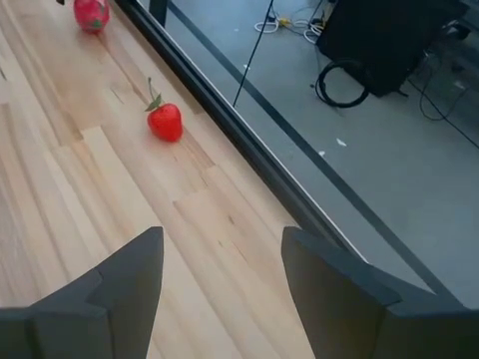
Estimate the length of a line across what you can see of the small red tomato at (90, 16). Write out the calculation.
Real span ≈ 4.6 cm
Endpoints: (75, 16), (109, 16)
Span in the image = 109 - 75 = 34 px
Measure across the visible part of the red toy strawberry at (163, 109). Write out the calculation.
Real span ≈ 3.0 cm
Endpoints: (150, 112), (176, 107)
Span in the image = √((176 - 150)² + (112 - 107)²) = 26 px
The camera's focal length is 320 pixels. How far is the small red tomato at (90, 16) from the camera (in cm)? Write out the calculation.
Depth = focal length × real span / span in the image = 320 × 4.6 / 34 = 43.3 cm
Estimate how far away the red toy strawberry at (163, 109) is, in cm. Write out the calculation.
Depth = focal length × real span / span in the image = 320 × 3.0 / 26 = 36.9 cm
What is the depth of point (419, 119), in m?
2.06
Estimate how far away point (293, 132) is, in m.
1.75
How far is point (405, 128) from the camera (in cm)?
197.3
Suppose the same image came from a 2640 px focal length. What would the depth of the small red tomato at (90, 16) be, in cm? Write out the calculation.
Depth = focal length × real span / span in the image = 2640 × 4.6 / 34 = 357.2 cm
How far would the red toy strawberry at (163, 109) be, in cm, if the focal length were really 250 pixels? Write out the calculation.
Depth = focal length × real span / span in the image = 250 × 3.0 / 26 = 28.8 cm
